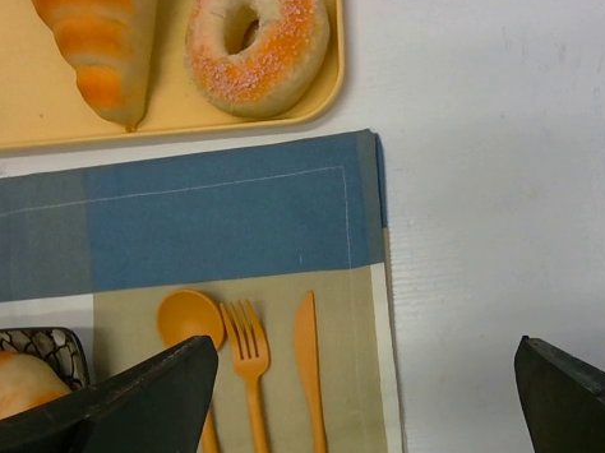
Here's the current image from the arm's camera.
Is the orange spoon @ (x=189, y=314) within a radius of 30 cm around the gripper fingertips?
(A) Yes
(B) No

(A) Yes

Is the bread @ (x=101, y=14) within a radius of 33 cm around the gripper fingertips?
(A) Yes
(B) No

(A) Yes

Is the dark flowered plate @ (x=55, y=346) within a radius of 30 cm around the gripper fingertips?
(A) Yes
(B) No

(A) Yes

